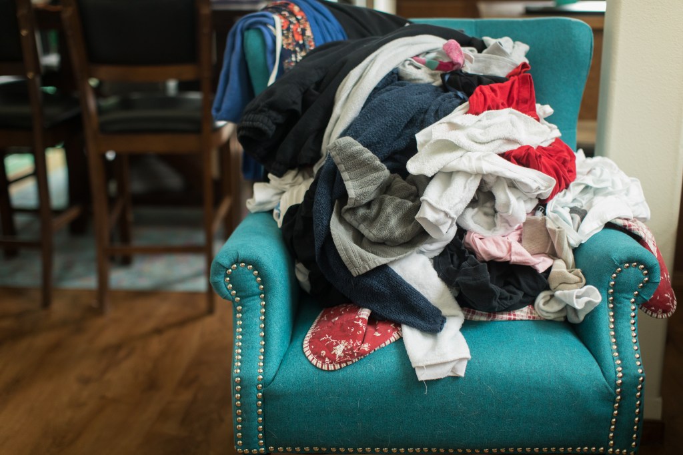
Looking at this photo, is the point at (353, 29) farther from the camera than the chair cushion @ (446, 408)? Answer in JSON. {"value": true}
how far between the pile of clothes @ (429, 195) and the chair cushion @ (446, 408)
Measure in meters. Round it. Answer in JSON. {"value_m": 0.35}
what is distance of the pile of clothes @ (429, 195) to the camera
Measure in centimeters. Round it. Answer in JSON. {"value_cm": 170}
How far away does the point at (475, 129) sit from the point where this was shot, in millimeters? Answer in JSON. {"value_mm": 1750}
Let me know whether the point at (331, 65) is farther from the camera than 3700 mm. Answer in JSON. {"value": false}
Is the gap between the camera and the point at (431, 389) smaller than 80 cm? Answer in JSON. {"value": false}
